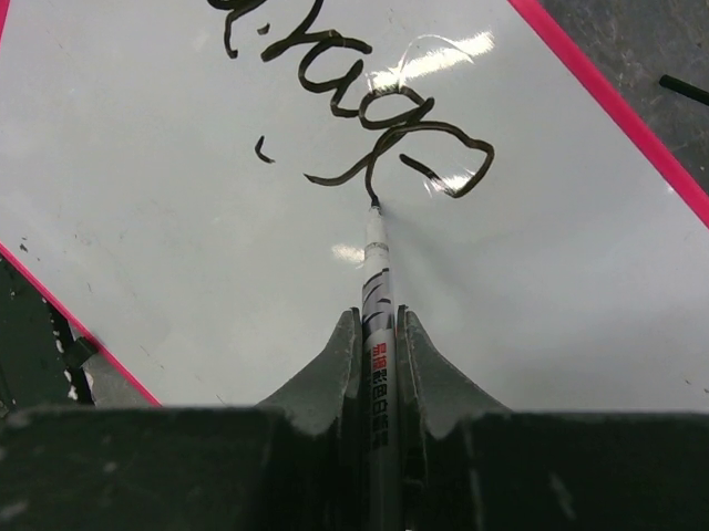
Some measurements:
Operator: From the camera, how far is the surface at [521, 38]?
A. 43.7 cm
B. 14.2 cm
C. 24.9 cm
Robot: B
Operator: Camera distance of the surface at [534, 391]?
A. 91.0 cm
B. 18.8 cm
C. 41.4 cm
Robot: B
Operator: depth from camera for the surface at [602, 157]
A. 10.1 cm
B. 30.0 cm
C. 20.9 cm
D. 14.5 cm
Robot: D
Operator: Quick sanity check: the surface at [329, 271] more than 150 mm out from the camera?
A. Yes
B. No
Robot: A
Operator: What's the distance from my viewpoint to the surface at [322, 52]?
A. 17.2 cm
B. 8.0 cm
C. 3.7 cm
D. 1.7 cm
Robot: A
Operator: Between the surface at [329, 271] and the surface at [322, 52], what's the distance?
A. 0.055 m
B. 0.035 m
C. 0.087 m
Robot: C
